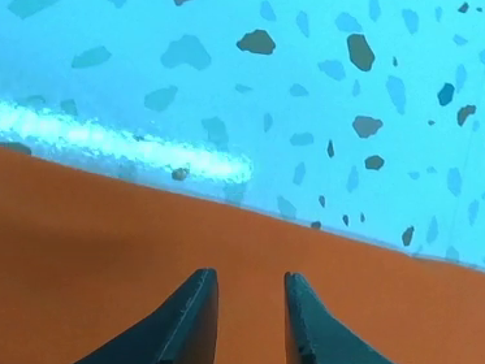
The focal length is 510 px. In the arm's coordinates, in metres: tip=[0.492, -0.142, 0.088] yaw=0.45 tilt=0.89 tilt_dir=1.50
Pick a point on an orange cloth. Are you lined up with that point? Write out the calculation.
Orange cloth: pixel (1, 261)
Where the gripper would land, going straight down: (165, 242)
Gap right in the image ≈ -0.060 m
Gap up in the image ≈ -0.002 m
Image right, in the arm's axes = (cos(yaw), sin(yaw)) = (cos(0.45), sin(0.45)) = (0.900, 0.435)
Image up, in the arm's axes = (-sin(yaw), cos(yaw)) = (-0.435, 0.900)
Move = gap right × image right + gap up × image up = -0.060 × (0.900, 0.435) + (-0.002) × (-0.435, 0.900) = (-0.053, -0.028) m
New position = tip + move = (0.492, -0.142) + (-0.053, -0.028) = (0.439, -0.170) m
Length of the move = √((-0.053)² + (-0.028)²) = 0.060 m
Lined up (within 0.02 m)? 0.060 ≥ 0.02, so no
